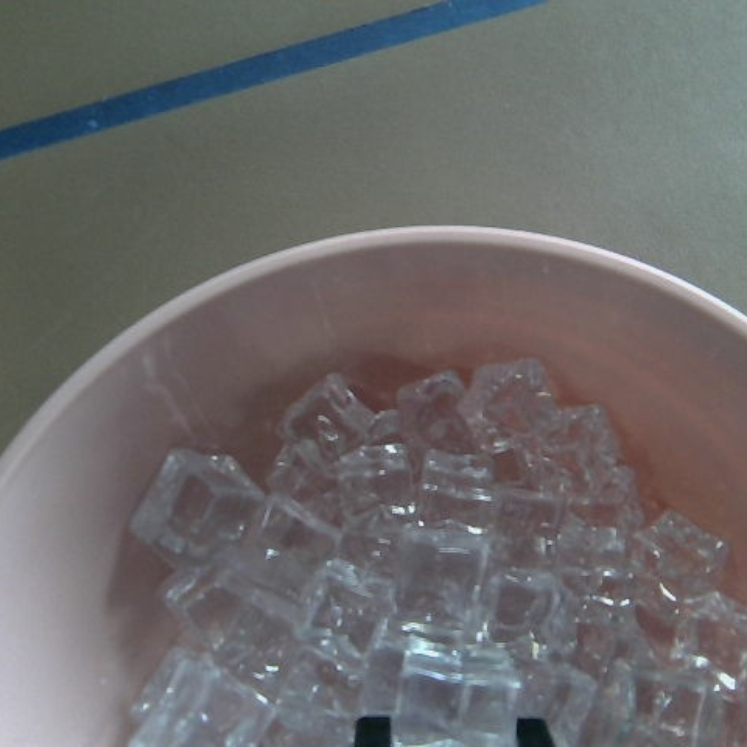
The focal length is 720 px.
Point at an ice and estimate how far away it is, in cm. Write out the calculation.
Position in the image: (196, 509)
Edges: (169, 559), (227, 456)
Size in pixels = √((227 − 169)² + (559 − 456)²) = 118 px
Real size ≈ 3.1 cm
Distance = focal length × real size / size in pixels = 720 × 3.1 / 118 = 18.9 cm
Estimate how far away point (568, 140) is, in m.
0.244
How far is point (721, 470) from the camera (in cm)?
17.5
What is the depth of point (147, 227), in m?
0.243
